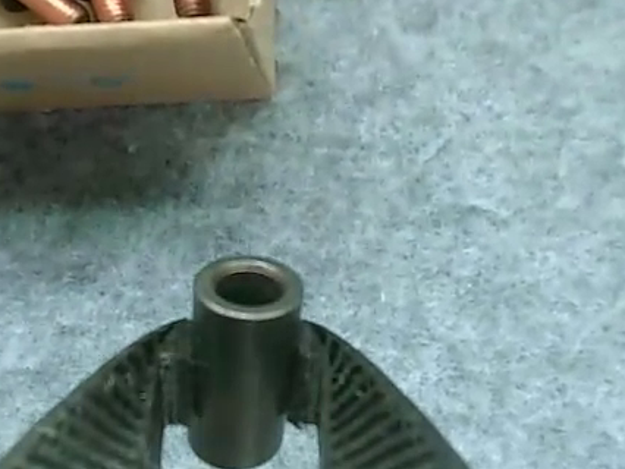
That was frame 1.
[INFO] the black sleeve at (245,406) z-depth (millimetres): 107
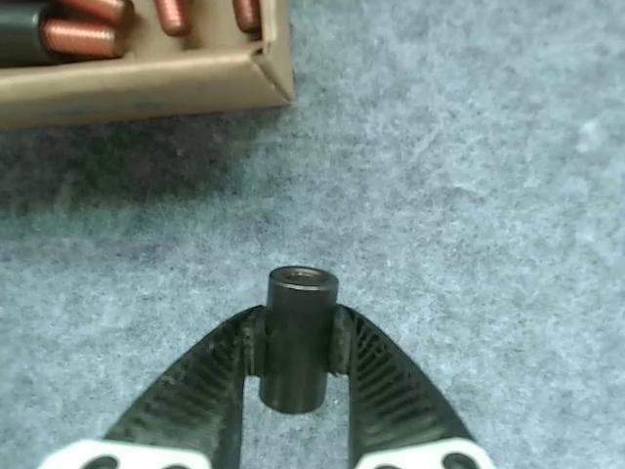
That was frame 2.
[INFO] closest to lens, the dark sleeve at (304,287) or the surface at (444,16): dark sleeve at (304,287)
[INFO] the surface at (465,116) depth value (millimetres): 141
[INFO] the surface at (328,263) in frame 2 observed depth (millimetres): 152
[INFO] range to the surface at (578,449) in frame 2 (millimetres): 153
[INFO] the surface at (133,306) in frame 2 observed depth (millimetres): 161
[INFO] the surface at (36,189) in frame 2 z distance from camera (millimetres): 159
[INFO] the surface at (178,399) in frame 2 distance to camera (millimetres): 87
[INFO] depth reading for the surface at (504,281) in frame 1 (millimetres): 172
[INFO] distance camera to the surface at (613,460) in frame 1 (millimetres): 167
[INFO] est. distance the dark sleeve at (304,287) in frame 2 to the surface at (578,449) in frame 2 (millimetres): 119
